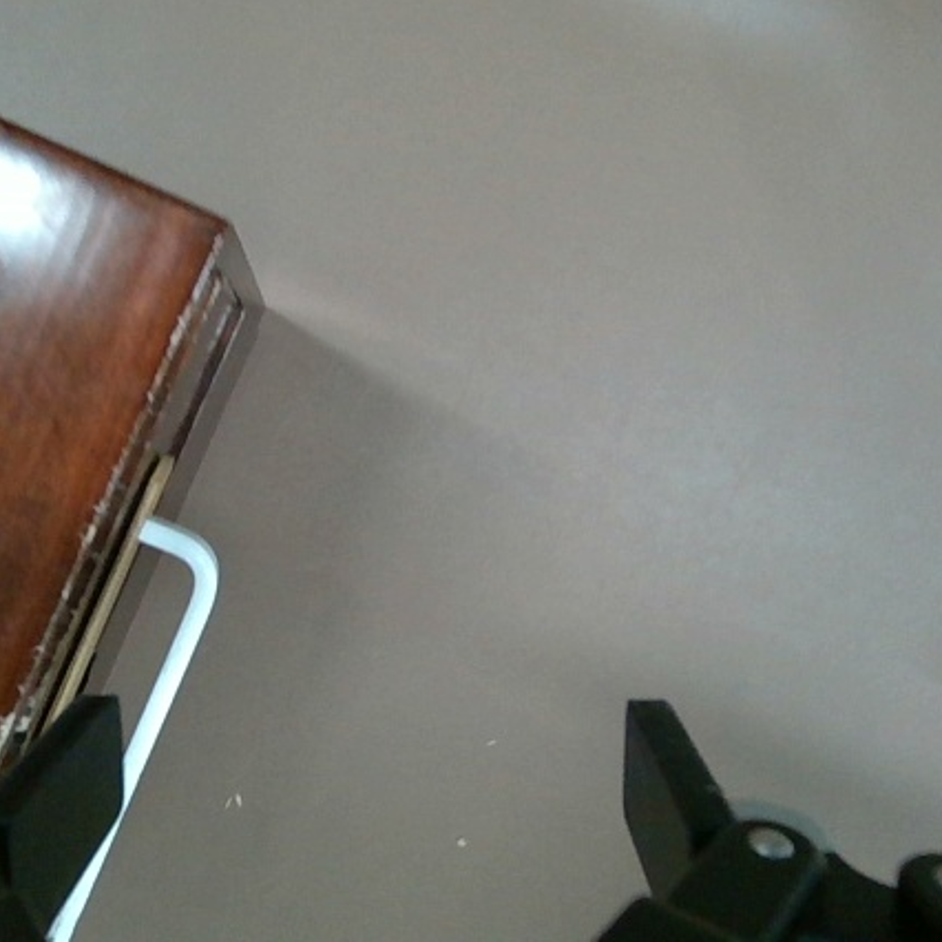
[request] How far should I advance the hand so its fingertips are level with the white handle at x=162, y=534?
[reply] ~0.113 m
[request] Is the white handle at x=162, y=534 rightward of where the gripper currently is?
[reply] no
